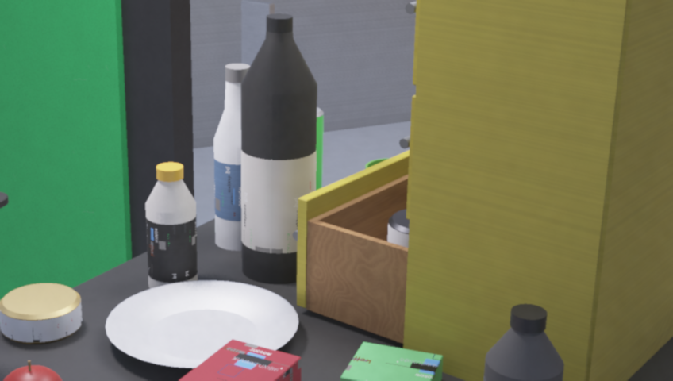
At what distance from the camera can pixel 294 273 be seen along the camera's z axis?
53.38 inches

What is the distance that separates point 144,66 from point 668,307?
4.762 ft

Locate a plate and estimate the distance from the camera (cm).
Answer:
(198, 321), 125.2 cm

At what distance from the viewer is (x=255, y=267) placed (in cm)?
135.6

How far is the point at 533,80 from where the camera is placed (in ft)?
3.331

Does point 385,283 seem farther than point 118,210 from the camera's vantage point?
No

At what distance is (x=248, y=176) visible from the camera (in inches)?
52.11

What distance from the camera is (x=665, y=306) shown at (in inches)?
47.54

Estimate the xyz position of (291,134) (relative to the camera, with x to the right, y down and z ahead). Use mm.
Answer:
(-51, -63, 1293)

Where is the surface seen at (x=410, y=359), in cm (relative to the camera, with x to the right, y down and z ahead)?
(7.3, 16.7, 113.3)

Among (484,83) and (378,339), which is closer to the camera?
(484,83)

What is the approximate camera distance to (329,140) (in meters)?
4.983

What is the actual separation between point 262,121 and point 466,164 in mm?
297

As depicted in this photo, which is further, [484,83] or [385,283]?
[385,283]

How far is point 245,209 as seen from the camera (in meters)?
1.344

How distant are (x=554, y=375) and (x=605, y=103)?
0.235 metres

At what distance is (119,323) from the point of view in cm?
121.8

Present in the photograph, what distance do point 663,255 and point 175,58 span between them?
1412 mm
